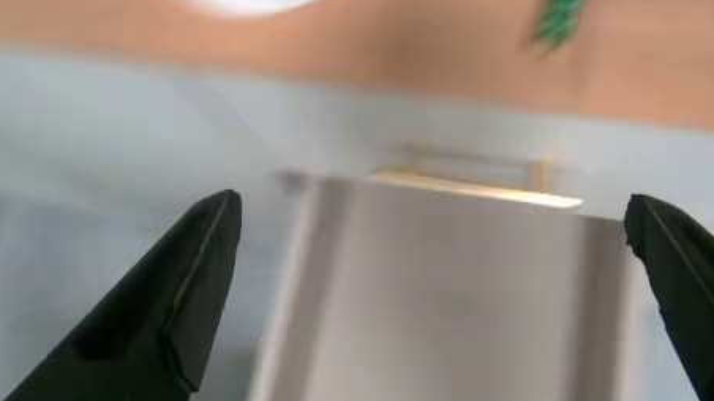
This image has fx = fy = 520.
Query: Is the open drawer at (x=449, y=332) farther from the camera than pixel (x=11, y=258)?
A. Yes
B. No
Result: B
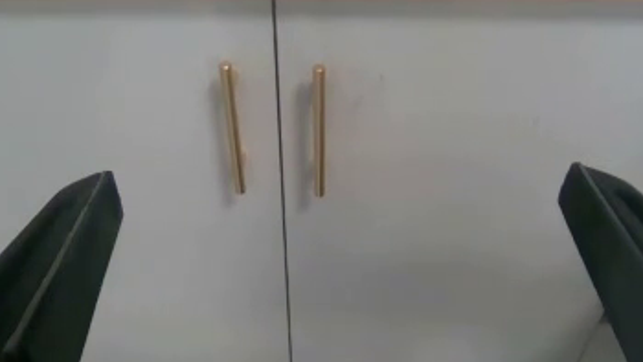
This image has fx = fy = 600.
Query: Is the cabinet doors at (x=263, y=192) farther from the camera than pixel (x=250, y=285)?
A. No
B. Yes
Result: A
